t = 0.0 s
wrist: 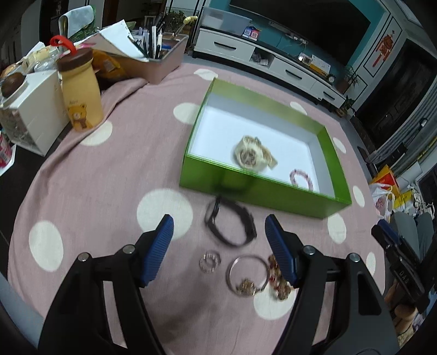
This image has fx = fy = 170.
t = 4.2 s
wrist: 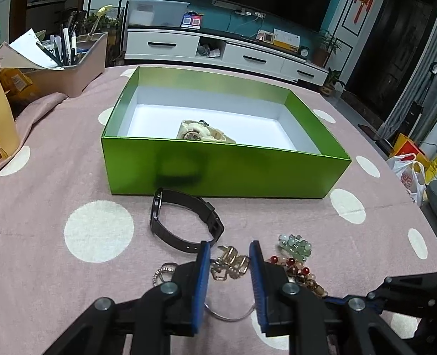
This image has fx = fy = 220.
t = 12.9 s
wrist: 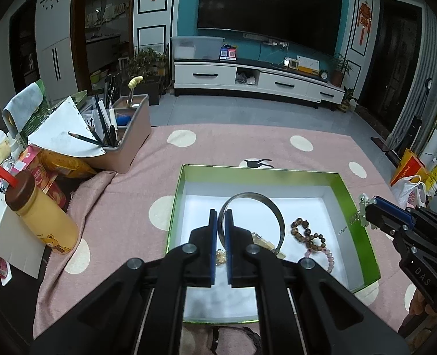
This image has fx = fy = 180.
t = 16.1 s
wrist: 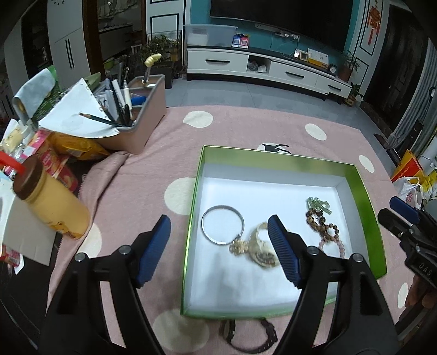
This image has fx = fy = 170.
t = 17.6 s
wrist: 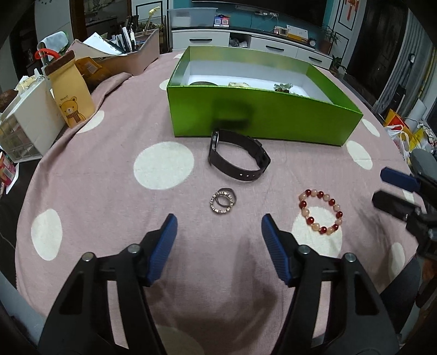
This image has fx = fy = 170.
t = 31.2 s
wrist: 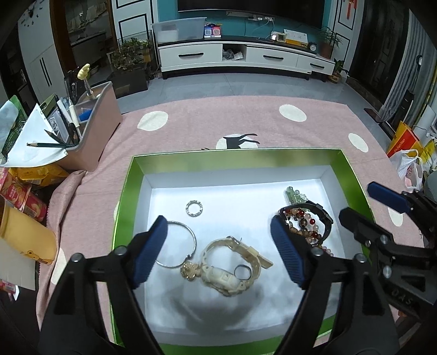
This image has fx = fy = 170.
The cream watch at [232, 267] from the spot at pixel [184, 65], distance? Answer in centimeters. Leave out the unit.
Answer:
169.0
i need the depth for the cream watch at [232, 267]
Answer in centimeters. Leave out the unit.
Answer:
17.2
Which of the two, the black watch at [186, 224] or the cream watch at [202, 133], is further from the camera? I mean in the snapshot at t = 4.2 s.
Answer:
cream watch
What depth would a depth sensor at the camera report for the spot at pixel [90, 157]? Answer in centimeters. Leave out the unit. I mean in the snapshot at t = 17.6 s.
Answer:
18.3
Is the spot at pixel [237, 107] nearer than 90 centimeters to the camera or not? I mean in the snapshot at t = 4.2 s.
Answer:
yes
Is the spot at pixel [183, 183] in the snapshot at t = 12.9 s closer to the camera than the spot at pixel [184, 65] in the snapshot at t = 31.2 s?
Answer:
yes
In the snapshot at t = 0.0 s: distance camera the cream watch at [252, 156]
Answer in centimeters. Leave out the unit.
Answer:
25.3
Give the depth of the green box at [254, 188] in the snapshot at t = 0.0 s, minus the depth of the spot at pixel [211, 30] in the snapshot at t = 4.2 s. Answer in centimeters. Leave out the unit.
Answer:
-149.4
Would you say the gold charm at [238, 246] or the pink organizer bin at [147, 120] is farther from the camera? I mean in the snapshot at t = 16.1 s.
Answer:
pink organizer bin
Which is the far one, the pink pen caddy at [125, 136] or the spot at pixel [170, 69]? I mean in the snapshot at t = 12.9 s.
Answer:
spot at pixel [170, 69]
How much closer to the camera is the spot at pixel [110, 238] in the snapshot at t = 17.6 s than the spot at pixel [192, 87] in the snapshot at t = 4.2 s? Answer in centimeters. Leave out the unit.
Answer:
21.3
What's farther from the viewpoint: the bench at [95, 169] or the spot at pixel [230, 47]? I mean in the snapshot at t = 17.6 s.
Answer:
spot at pixel [230, 47]
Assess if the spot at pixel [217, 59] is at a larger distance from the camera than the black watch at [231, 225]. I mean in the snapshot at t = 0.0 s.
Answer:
yes
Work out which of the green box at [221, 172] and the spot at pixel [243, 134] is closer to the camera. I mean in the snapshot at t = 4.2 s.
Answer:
green box at [221, 172]
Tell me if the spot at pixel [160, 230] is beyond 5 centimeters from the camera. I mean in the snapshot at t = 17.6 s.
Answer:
yes
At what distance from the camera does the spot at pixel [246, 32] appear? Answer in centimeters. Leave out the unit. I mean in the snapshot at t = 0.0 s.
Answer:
127.7
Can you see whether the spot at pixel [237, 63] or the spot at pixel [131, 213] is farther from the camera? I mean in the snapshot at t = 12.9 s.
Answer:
spot at pixel [237, 63]
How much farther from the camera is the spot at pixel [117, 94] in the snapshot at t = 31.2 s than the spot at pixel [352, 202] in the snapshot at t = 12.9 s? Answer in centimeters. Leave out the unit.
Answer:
102.7
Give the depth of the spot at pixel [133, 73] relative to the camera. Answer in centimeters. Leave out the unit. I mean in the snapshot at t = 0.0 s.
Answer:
30.7
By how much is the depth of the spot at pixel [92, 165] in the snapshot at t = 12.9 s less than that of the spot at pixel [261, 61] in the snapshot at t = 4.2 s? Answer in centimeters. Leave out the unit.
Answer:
151.5
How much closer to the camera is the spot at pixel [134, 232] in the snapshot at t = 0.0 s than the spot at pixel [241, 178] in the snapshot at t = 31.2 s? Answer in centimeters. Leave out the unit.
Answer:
4.7
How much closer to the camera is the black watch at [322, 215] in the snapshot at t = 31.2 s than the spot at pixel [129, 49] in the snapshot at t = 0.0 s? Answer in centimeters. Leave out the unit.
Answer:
5.2
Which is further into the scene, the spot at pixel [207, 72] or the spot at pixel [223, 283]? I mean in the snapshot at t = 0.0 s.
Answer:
spot at pixel [207, 72]
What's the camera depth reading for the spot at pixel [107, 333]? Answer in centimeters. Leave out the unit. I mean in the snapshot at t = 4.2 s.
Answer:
5.2
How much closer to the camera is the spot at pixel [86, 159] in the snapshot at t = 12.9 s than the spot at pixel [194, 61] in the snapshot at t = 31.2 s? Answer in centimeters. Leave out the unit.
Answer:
105.8
